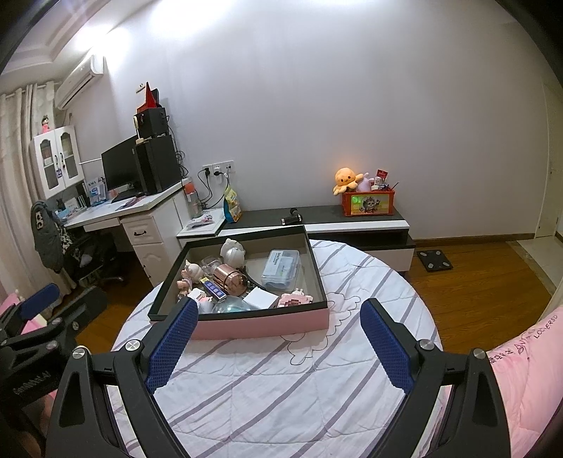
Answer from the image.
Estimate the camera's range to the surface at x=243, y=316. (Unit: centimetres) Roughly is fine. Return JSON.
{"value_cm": 28}
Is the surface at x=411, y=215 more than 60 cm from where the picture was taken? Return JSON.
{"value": true}
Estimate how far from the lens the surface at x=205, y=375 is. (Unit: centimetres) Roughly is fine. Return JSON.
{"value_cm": 25}
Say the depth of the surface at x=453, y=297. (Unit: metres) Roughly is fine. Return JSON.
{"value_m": 1.03}
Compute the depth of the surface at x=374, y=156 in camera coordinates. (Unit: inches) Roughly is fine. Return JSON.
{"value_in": 51}
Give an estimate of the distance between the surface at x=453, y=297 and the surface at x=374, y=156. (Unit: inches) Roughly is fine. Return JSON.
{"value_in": 42}
